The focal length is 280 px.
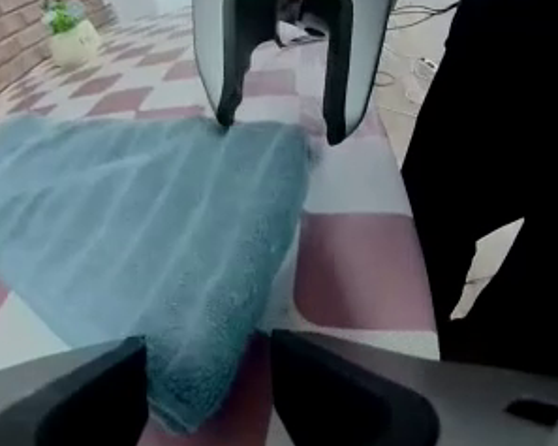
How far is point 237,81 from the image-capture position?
14.4 cm

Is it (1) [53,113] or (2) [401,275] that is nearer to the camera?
(2) [401,275]

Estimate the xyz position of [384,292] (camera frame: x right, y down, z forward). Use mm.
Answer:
(52, 34, 142)

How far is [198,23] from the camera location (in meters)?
0.131

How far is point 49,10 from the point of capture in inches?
14.88

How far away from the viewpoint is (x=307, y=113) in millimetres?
234

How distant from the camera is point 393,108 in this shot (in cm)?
154.4

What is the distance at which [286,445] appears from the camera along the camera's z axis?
10.3 centimetres

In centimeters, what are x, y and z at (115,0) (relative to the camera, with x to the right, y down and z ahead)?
(-61.8, -90.8, 80.8)

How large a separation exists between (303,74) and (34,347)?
32.9 centimetres

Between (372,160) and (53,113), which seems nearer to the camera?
(372,160)

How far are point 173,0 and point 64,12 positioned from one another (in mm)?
807

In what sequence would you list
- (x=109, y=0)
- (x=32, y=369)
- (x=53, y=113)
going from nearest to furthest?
(x=32, y=369), (x=53, y=113), (x=109, y=0)

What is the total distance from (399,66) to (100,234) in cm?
227.2

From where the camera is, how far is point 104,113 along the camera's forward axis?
27.3cm

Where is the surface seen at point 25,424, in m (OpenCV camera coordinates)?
(-0.051, 0.047, 0.039)

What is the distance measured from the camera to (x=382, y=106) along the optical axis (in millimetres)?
1566

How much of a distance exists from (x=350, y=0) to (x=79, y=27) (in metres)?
0.649

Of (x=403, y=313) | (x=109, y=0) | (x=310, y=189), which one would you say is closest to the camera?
(x=403, y=313)

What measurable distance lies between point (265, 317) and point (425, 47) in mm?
2719

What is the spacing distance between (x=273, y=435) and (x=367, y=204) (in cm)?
13.0

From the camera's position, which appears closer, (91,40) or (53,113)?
(53,113)

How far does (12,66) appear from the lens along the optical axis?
1.544 feet
